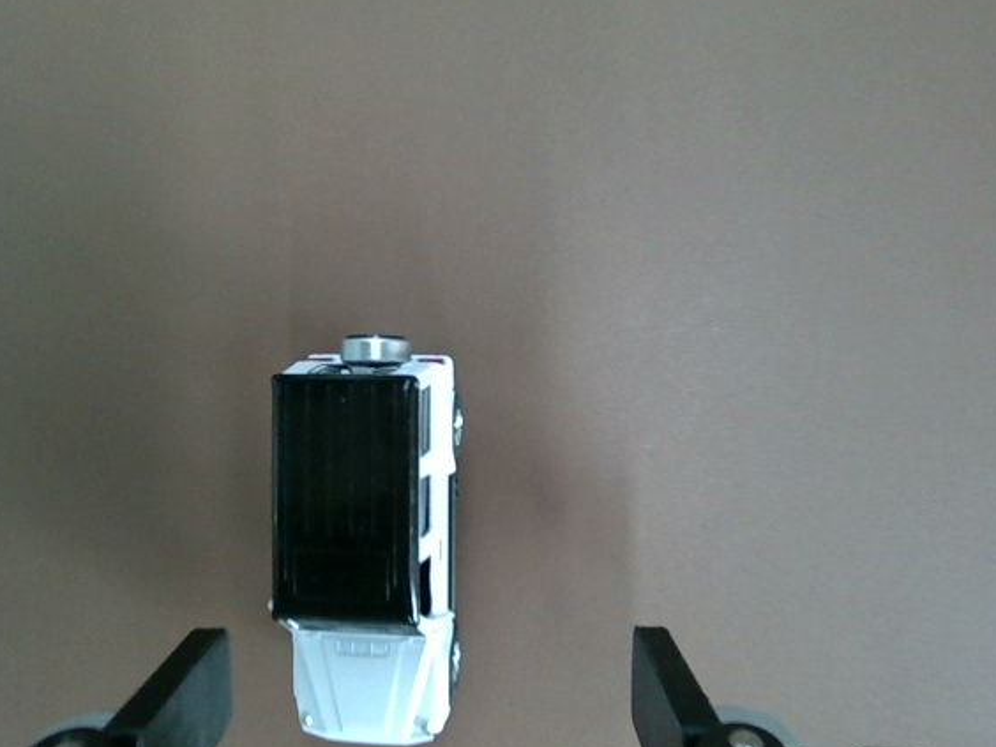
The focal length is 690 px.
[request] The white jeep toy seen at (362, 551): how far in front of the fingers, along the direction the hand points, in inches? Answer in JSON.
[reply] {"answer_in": 1.1}
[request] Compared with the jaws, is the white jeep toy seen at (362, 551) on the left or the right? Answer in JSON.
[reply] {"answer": "left"}
